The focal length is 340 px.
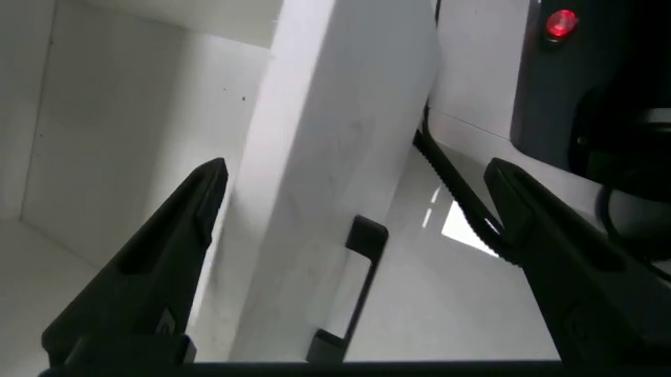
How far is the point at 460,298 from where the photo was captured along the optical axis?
0.483m

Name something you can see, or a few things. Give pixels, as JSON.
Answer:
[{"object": "black drawer handle", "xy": [367, 238]}]
